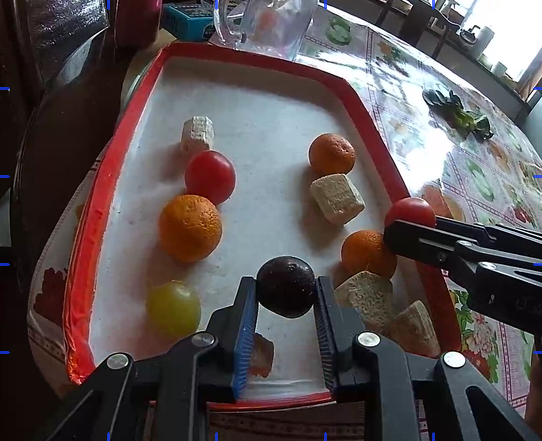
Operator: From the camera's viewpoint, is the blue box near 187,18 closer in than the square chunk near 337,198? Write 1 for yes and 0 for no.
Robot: 0
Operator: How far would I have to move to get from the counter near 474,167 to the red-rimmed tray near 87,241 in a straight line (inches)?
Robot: 18.5 inches
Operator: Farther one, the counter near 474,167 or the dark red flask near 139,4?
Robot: The counter
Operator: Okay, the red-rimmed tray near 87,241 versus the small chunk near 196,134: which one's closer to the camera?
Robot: The red-rimmed tray
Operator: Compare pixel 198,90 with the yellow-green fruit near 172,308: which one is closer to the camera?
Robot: The yellow-green fruit near 172,308
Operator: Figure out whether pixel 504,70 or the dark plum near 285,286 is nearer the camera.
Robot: The dark plum near 285,286
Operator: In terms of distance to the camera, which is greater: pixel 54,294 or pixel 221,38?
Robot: Pixel 221,38
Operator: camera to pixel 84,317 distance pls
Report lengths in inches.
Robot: 4.0 inches
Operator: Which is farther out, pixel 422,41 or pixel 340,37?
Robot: Pixel 422,41
